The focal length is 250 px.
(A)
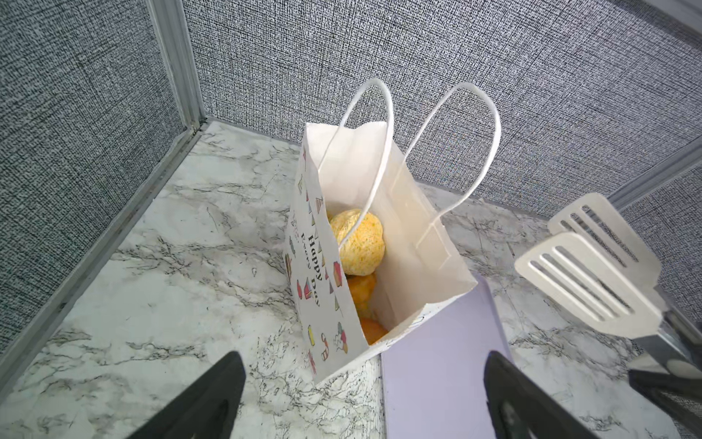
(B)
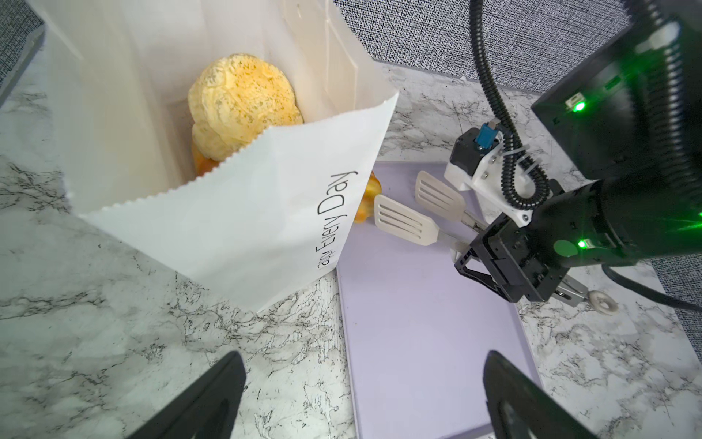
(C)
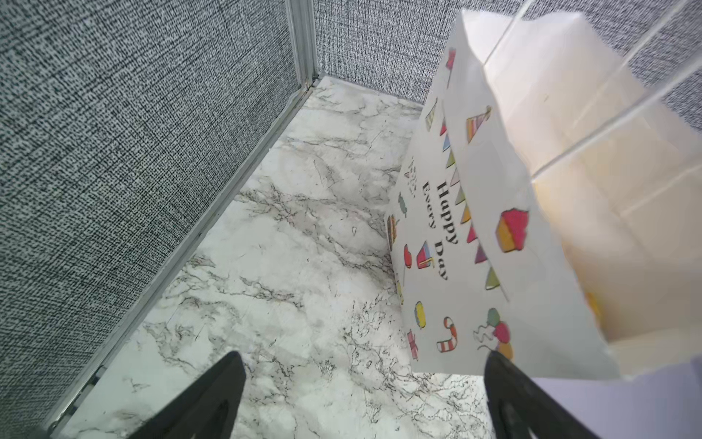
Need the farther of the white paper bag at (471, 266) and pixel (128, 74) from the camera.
It's pixel (128, 74).
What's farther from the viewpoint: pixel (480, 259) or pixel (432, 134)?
Farther: pixel (432, 134)
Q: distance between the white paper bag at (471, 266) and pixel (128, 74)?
Straight line: 408 mm.
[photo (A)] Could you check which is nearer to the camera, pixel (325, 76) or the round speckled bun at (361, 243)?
That would be the round speckled bun at (361, 243).
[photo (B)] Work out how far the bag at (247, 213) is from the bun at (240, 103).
That's roughly 125 mm.
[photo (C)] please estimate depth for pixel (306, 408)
About 283 mm.
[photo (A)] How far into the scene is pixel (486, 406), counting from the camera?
The depth is 413 mm.
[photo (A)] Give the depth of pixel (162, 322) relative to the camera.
Roughly 353 mm from the viewpoint.
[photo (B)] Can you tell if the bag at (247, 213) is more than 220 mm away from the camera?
No.
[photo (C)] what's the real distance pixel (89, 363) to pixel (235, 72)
My estimate is 454 mm.
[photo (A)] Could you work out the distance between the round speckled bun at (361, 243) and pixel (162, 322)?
About 312 mm, straight-line.
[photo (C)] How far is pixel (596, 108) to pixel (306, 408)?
Estimated: 378 mm.
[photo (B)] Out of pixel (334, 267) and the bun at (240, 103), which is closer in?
Looks like the bun at (240, 103).
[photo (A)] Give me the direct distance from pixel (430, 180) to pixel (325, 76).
Around 396 mm.
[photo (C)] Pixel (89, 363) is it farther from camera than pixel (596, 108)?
Yes.
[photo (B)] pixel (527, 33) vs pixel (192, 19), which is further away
I think pixel (527, 33).
